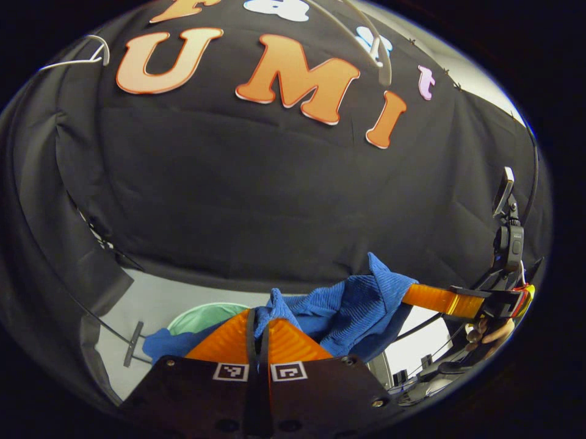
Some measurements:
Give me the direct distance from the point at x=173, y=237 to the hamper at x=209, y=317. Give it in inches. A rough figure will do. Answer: 18 in or so.
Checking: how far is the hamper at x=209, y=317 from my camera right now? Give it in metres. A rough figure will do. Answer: Its depth is about 0.44 m.
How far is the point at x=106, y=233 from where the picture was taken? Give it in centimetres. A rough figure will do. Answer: It's roughly 56 cm from the lens.
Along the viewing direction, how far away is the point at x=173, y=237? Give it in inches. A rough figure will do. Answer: It's about 28 in away.
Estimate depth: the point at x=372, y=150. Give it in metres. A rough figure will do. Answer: 0.72 m from the camera.
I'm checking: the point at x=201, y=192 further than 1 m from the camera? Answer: no
